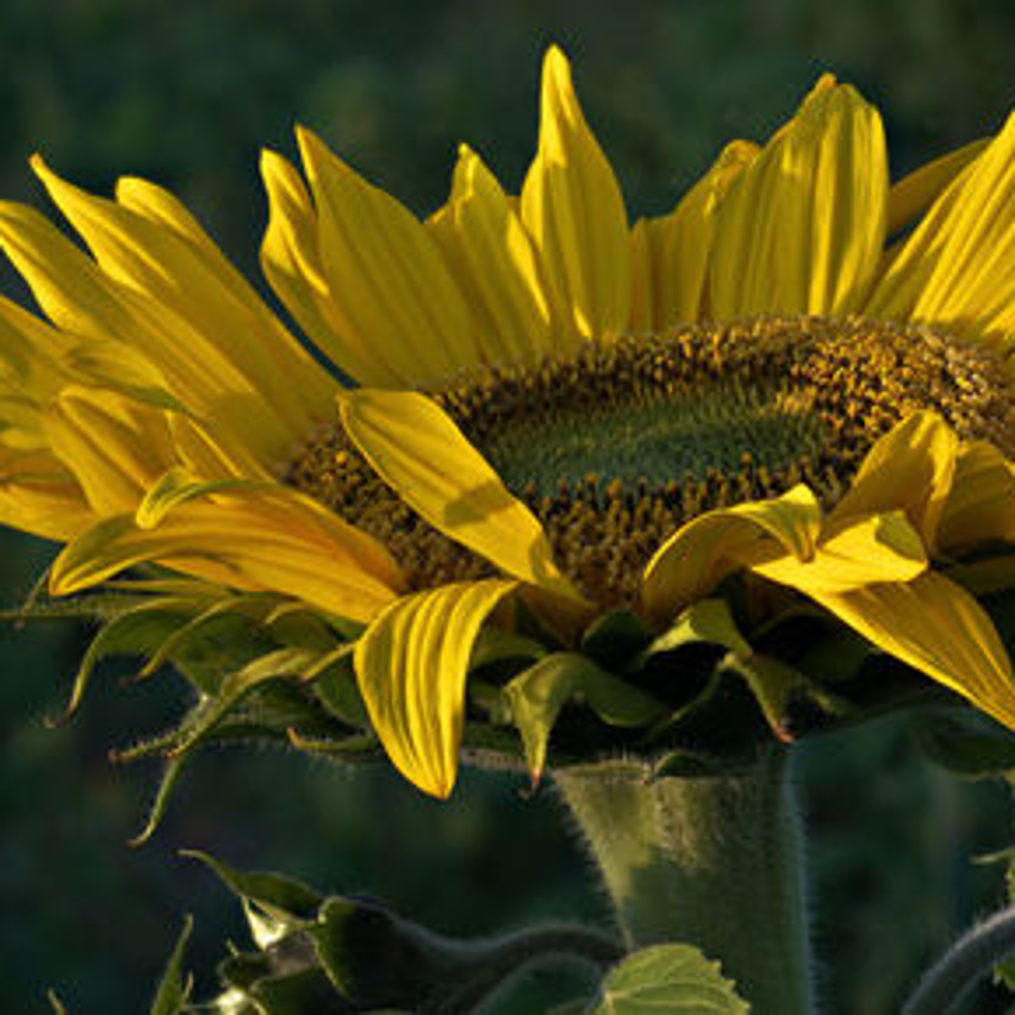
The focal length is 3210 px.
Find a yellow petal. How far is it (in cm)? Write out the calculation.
Location: (243, 551)
Edge pixels: (71, 540), (397, 568)
Apparent span = √((397 − 71)² + (568 − 540)²) = 327 px
Real span ≈ 3.9 cm
Depth = focal length × real span ÷ apparent span = 3210 × 3.9 ÷ 327 = 38.3 cm
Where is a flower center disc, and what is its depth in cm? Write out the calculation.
Location: (680, 432)
Edge pixels: (288, 481), (1002, 362)
Apparent span = √((1002 − 288)² + (481 − 362)²) = 724 px
Real span ≈ 9.7 cm
Depth = focal length × real span ÷ apparent span = 3210 × 9.7 ÷ 724 = 43.0 cm
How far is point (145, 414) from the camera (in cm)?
39.4
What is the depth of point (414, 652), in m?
0.36
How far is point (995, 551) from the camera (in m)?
0.38
